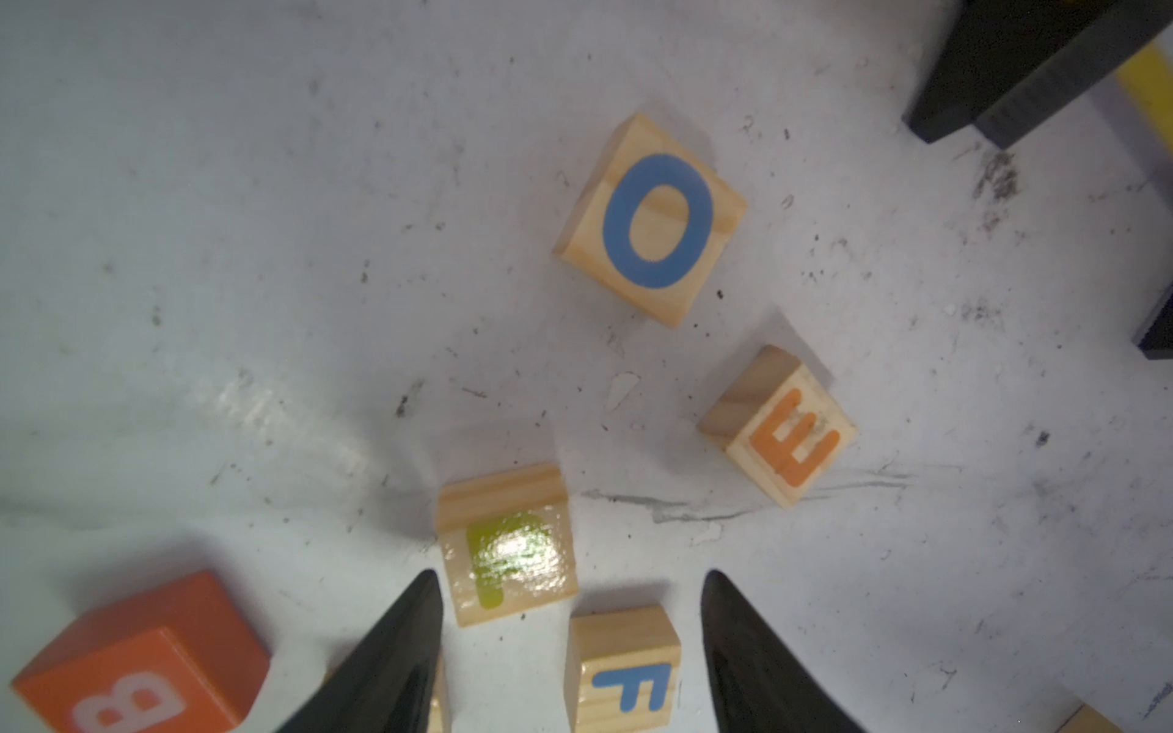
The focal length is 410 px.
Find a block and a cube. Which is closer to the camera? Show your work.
Block: at (657, 215), depth ~ 8.3 cm
Cube: at (776, 423), depth ~ 10.5 cm
Depths: 8.3 < 10.5
Answer: block
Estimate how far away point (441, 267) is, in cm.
9.0
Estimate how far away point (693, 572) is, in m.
0.131
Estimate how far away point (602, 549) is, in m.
0.121
